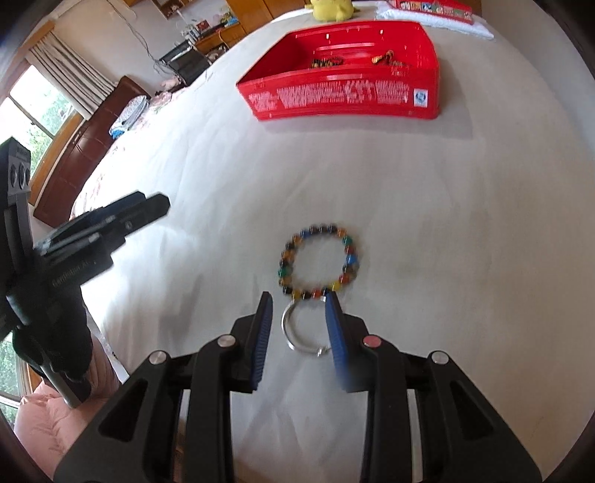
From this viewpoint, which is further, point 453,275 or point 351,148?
point 351,148

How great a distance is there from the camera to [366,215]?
0.606ft

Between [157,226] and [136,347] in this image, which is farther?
[157,226]

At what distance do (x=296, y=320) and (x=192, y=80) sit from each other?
271.1cm

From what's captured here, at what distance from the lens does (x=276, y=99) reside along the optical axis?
9.70 inches

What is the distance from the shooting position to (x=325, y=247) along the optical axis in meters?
0.186

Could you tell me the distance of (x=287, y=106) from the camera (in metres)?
0.254

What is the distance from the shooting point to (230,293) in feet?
0.658

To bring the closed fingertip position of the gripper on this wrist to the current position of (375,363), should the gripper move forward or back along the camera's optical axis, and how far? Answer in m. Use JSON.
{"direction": "back", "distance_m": 0.063}

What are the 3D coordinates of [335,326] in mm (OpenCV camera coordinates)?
(16, 35, 92)

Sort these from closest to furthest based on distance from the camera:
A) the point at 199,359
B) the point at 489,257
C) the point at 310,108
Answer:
the point at 199,359 → the point at 489,257 → the point at 310,108

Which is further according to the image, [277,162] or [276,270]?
[277,162]

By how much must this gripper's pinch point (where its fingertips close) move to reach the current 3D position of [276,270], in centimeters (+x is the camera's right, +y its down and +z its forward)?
(-2.0, -1.4, 6.5)

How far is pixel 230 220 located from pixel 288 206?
68mm

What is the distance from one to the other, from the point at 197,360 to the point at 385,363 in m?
0.063

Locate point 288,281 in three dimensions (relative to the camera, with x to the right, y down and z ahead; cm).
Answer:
(-0.8, 3.0, 18.5)

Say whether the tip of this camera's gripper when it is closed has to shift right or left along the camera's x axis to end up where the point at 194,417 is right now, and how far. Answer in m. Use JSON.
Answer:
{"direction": "left", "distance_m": 0.028}

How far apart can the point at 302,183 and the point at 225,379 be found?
0.628 feet

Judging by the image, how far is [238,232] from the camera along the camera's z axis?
225mm

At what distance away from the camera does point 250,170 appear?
0.255 m

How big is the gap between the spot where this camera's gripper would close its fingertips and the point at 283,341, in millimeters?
58

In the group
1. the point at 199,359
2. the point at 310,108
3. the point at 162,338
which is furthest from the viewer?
the point at 310,108

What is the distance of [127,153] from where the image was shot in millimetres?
1352

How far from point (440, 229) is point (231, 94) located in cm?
43.1

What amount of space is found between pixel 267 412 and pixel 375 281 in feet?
0.452

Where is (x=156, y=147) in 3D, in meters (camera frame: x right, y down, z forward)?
(-0.324, -0.220, 0.414)

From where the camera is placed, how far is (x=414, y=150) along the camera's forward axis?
7.52 inches
